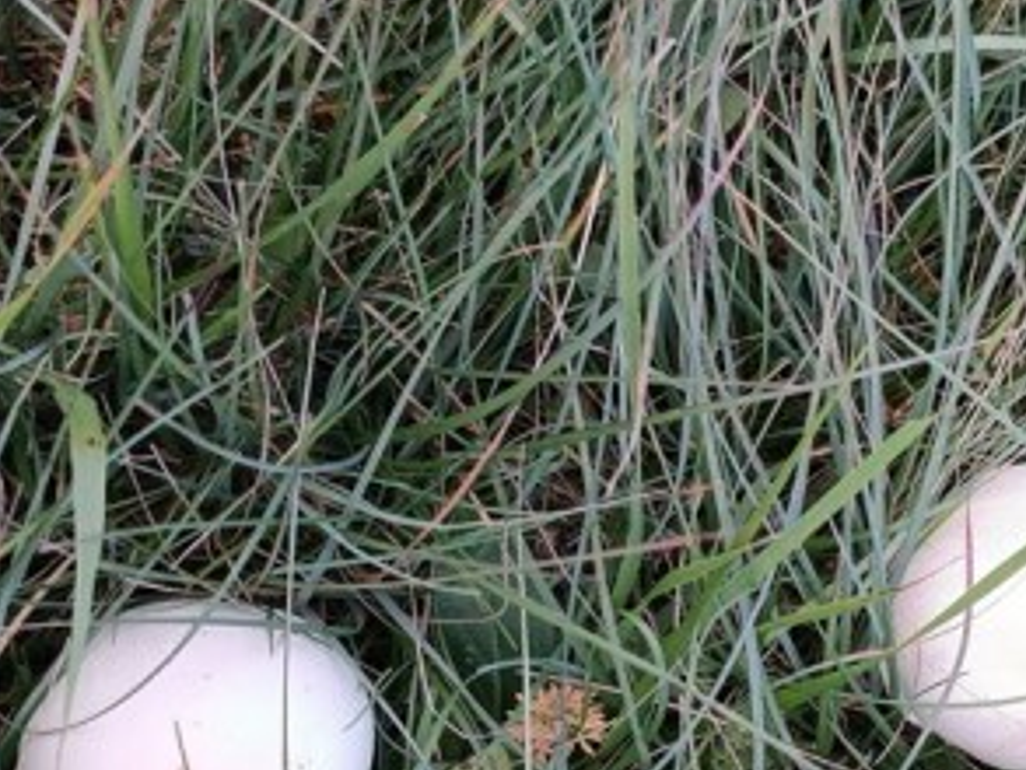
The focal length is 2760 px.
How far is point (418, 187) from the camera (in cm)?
68.9
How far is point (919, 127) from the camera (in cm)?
70.6
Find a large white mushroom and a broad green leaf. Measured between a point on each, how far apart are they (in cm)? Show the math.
Large white mushroom: at (197, 764), depth ≈ 60.6 cm
Broad green leaf: at (82, 502), depth ≈ 60.2 cm
Difference across the image ≈ 6.2 cm
Depth difference = 60.6 − 60.2 = 0.4 cm
Distance = √(difference across the image² + depth difference²) = √(6.2² + 0.4²) = 6.2 cm
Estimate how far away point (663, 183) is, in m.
0.659
